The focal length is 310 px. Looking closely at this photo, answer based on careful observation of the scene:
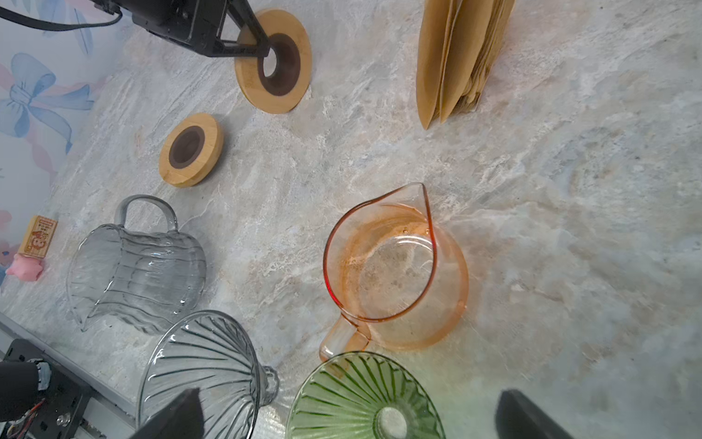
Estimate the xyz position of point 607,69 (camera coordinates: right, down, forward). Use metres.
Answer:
(0.219, -0.120, 0.269)

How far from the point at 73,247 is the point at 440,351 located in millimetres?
560

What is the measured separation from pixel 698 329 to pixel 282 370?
305mm

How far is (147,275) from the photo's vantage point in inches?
11.92

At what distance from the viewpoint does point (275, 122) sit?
0.40 metres

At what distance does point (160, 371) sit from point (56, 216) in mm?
474

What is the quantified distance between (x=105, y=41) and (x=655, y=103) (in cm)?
94.3

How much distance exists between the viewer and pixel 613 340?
206 mm

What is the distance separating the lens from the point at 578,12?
0.30 m

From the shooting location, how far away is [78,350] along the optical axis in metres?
0.40

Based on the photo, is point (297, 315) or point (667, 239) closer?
point (667, 239)

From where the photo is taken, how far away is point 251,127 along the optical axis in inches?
16.47

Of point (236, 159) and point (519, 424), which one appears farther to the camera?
point (236, 159)

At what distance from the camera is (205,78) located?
0.50 m

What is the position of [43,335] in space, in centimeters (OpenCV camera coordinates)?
(-43.9, 15.5, 43.8)

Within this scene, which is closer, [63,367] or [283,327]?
[283,327]

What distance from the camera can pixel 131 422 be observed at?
1.087ft

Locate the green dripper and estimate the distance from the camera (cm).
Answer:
(365, 432), 22.4 cm
